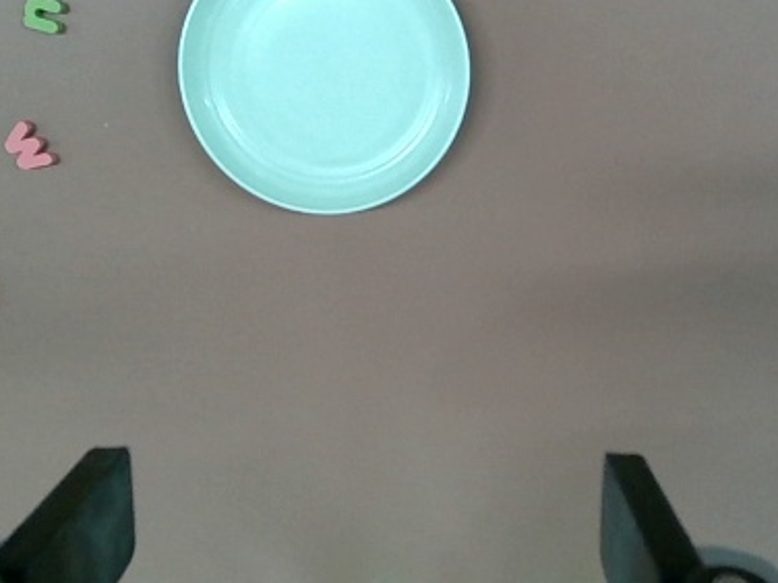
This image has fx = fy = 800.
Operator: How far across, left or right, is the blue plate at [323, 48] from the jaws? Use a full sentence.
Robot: To be in line with the blue plate at [323, 48], the fingertips should slide 5.8 cm left.
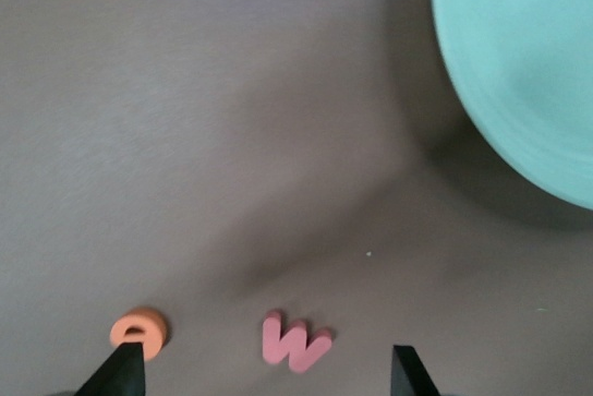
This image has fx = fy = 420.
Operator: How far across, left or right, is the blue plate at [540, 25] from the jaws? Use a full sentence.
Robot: To be in line with the blue plate at [540, 25], the fingertips should slide 11.3 cm right.
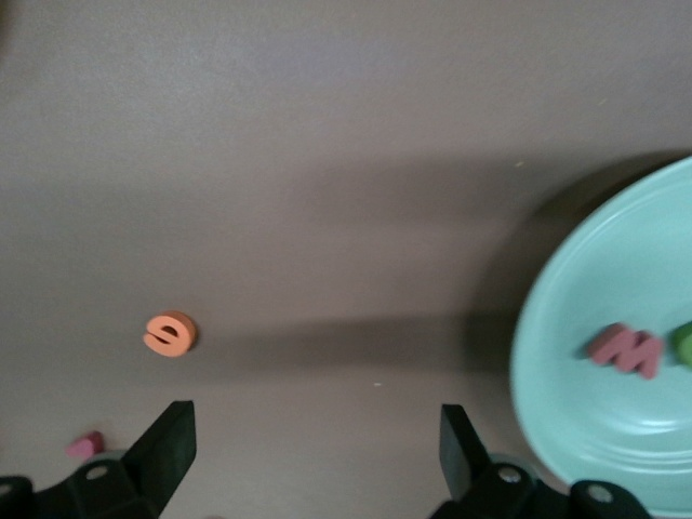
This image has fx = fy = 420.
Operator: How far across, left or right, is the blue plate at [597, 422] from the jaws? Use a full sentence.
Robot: To be in line with the blue plate at [597, 422], the fingertips should slide 15.0 cm right.
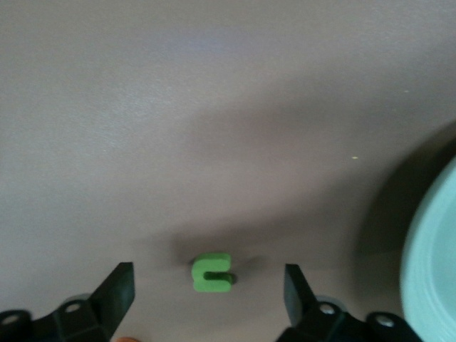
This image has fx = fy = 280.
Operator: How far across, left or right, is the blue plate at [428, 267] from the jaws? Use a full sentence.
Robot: To be in line with the blue plate at [428, 267], the fingertips should slide 12.5 cm right.
